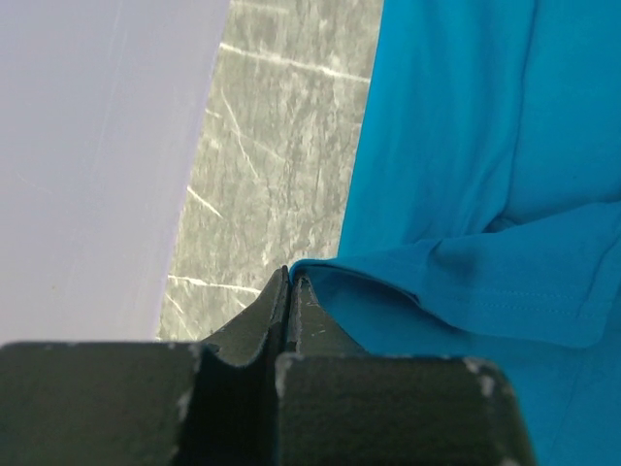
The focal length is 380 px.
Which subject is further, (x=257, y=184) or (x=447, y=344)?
(x=257, y=184)

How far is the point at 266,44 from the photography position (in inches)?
13.56

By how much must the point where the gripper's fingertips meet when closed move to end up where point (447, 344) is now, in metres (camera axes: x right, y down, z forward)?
(0.085, 0.044, 0.065)

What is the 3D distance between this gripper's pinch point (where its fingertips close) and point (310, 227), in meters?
0.142

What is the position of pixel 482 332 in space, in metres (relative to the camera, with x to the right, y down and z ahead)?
(0.092, 0.051, 0.199)

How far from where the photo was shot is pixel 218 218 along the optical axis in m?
0.352

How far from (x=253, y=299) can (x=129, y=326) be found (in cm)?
15.0

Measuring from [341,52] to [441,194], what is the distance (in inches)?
5.70

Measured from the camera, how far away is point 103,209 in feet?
1.097

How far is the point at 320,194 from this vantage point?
0.940ft

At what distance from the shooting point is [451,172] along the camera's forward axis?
224mm

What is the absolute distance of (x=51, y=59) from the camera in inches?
11.21

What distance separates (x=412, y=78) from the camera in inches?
9.73

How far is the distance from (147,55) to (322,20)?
0.525 feet

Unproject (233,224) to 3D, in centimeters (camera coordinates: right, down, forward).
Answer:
(-6.8, -1.0, 34.0)

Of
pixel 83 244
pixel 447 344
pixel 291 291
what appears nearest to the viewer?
pixel 291 291

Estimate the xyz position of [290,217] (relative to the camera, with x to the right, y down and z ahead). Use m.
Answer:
(-0.015, -0.014, 0.301)

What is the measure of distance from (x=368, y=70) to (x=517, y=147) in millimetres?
122

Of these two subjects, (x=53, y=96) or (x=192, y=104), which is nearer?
(x=53, y=96)

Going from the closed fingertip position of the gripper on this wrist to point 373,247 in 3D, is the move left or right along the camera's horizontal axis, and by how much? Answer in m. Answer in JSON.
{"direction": "right", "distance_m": 0.048}

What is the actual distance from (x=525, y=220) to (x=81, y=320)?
35.8cm

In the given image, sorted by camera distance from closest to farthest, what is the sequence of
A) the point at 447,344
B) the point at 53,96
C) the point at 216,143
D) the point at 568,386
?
the point at 568,386
the point at 447,344
the point at 53,96
the point at 216,143

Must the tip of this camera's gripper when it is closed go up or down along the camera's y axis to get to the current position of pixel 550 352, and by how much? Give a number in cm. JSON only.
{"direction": "down", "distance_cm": 4.2}

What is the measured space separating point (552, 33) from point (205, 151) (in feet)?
0.964

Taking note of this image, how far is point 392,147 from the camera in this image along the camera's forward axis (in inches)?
9.80

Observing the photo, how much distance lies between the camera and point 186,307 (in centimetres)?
36.3
